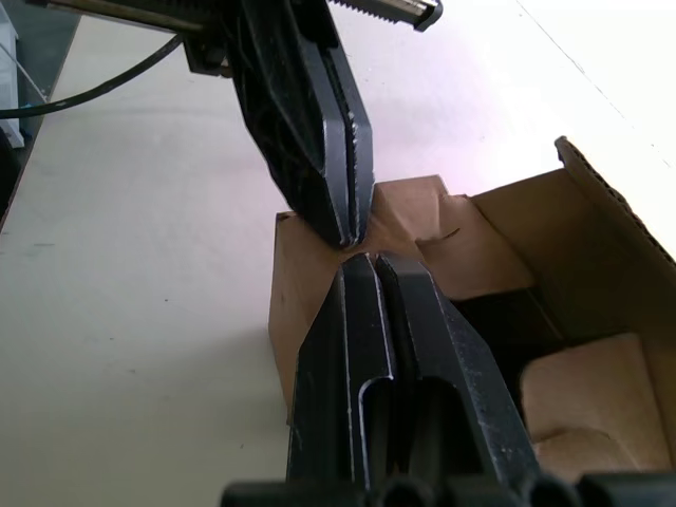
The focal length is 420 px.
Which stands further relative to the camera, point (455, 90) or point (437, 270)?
point (455, 90)

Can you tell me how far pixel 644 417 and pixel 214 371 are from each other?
0.420ft

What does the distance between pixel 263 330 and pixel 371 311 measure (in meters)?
0.103

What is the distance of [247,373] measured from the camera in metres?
0.153

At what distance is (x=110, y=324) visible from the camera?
159 millimetres

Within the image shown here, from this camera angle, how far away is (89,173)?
0.684 ft

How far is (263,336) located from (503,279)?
3.65 inches

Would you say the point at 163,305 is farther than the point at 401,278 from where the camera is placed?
Yes

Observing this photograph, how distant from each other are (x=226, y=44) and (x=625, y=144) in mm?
268

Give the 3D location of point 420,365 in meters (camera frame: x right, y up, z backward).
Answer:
(0.012, -0.016, -0.060)

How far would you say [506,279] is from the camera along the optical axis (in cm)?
11.4

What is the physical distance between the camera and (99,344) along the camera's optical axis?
15.3 cm

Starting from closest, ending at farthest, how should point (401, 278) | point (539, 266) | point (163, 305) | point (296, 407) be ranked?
point (296, 407) → point (401, 278) → point (539, 266) → point (163, 305)

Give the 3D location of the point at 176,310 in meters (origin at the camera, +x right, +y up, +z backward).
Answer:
(-0.064, -0.021, -0.164)

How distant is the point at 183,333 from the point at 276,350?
0.119 feet

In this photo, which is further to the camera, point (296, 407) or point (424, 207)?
point (424, 207)

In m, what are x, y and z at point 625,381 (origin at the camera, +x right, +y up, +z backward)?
(0.065, -0.028, -0.092)

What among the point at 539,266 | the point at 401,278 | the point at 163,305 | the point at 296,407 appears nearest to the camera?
the point at 296,407

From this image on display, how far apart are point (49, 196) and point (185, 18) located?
13.2cm

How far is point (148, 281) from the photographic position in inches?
6.77

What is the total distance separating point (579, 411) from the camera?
0.086m

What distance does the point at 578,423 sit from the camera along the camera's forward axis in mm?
85

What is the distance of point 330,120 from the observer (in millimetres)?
98
